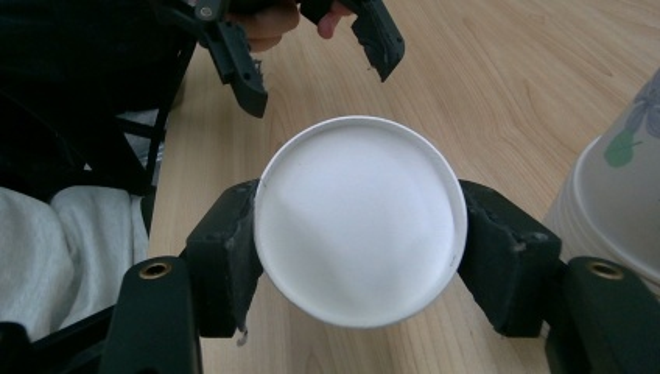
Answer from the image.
Looking at the point at (554, 250) and the point at (312, 63), what sits nearer the lens is the point at (554, 250).
Comparing how far the point at (159, 248) and the point at (153, 299) are from the camera, the nearer is the point at (153, 299).
The z-distance from the camera to the point at (506, 153) is twenty-five centimetres.
The photo places the point at (533, 42) at a depth of thirty-two centimetres.
